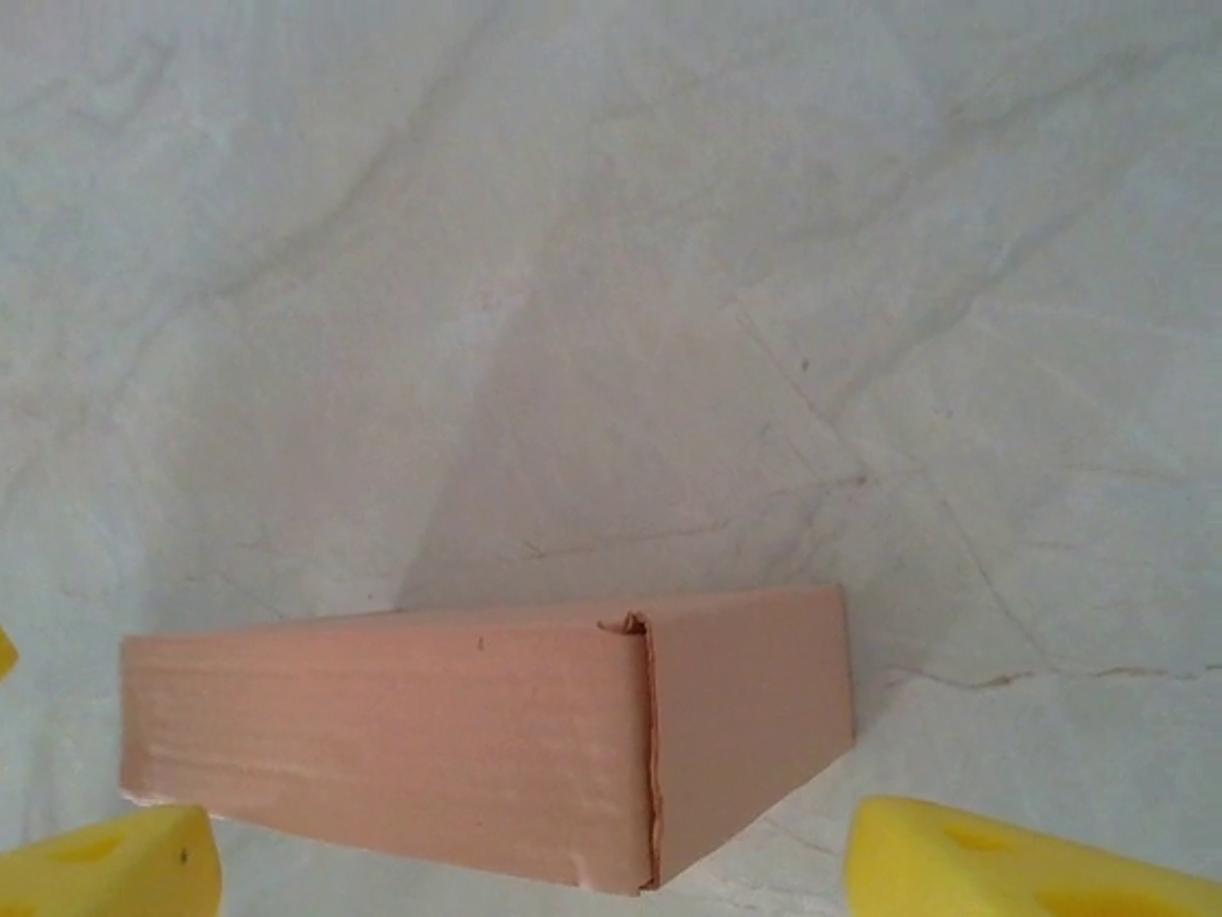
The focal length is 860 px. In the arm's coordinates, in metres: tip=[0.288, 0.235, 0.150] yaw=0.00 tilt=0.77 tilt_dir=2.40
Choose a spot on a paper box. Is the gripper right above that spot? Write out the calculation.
Paper box: pixel (571, 743)
Spot straight below the gripper: (727, 749)
Gap right in the image ~ -0.018 m
Gap up in the image ~ 0.003 m
Image right, in the arm's axes = (cos(yaw), sin(yaw)) = (cos(0.00), sin(0.00)) = (1.000, 0.000)
Image up, in the arm's axes = (-sin(yaw), cos(yaw)) = (0.000, 1.000)
Move = gap right * image right + gap up * image up = -0.018 * (1.000, 0.000) + 0.003 * (0.000, 1.000) = (-0.018, 0.003) m
Target = tip + move = (0.288, 0.235) + (-0.018, 0.003) = (0.270, 0.238) m
Distance to move = sqrt((-0.018)**2 + 0.003**2) = 0.018 m
Lined up (within 0.02 m)? 0.018 < 0.02, so yes
